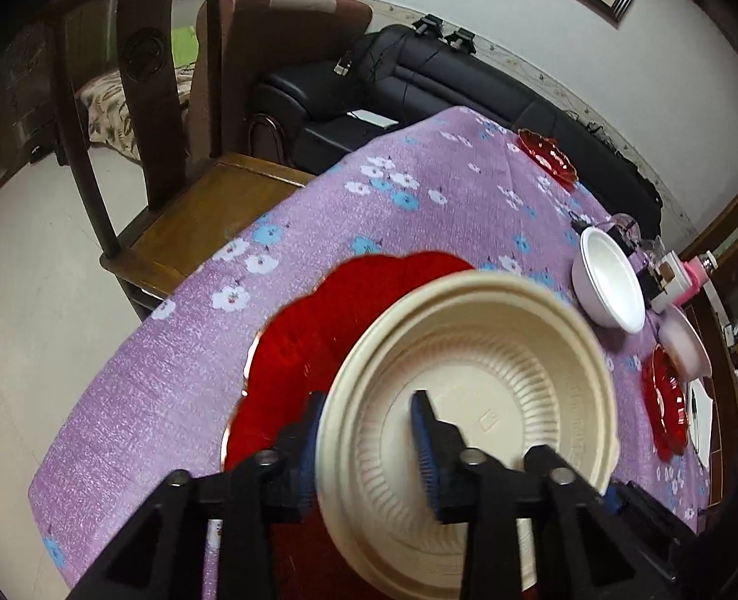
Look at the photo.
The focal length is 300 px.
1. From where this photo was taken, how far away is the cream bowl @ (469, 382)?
14.1 centimetres
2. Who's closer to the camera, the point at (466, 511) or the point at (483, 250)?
the point at (466, 511)
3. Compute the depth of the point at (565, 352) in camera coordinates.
12.9 centimetres
